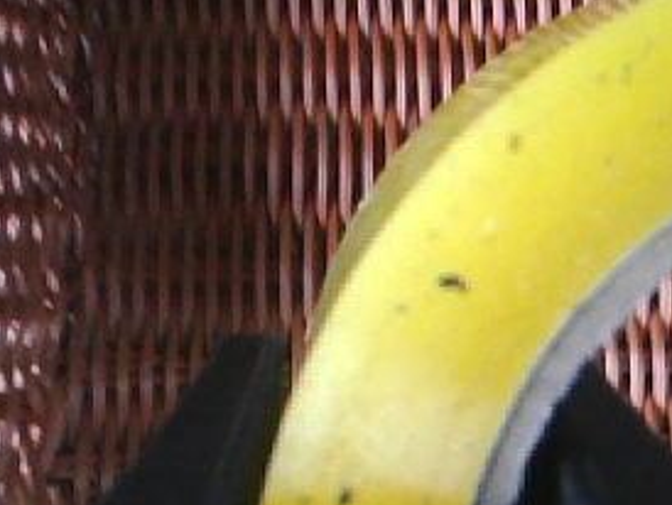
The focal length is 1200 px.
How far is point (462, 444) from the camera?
0.273 ft

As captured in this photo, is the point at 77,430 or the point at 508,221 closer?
the point at 508,221

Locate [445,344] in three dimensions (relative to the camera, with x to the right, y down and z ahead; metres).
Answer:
(0.007, 0.006, 0.082)

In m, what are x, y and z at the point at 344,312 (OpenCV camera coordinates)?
(0.001, 0.004, 0.084)

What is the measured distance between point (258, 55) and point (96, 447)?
0.309 feet

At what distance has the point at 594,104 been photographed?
7.9cm

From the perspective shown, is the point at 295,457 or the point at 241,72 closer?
the point at 295,457

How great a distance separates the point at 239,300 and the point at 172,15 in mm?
69

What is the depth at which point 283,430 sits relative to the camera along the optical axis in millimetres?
86

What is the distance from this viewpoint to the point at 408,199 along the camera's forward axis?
8.3cm

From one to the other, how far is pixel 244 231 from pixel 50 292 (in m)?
0.045

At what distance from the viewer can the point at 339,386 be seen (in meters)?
0.084

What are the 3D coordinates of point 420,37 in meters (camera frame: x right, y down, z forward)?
(0.020, -0.050, 0.279)

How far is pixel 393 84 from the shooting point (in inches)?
10.95

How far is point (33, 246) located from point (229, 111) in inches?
2.07

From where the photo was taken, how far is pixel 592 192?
0.261 ft

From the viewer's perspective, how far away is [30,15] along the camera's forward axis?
10.95 inches

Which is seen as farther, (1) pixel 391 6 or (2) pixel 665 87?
(1) pixel 391 6

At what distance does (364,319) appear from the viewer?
0.083m
